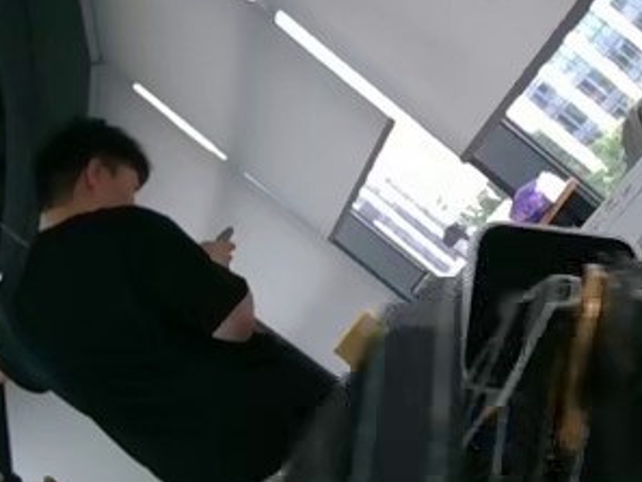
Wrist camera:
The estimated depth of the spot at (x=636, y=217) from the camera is 13 inches.
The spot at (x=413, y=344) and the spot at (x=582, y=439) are 1 inch apart.
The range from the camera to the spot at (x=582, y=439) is 3 inches.
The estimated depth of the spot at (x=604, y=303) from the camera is 3 inches.
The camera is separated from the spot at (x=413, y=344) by 3 inches.
